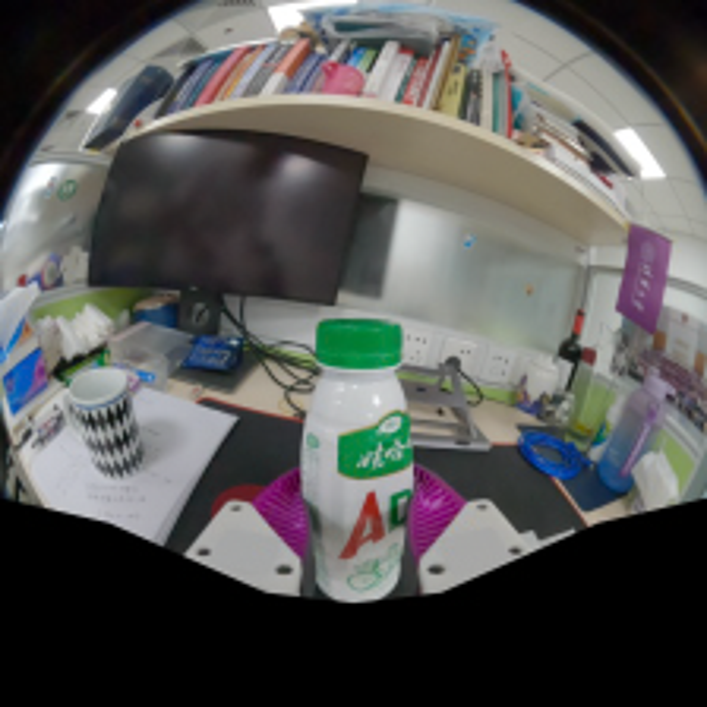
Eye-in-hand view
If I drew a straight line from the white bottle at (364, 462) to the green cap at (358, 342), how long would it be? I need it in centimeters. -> 4.4 cm
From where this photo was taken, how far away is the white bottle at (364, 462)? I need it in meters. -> 0.096 m
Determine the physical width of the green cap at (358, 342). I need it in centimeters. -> 1.7 cm
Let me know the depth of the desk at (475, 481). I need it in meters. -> 0.325 m
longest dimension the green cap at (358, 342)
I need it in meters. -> 0.032 m
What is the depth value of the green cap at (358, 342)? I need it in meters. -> 0.097 m
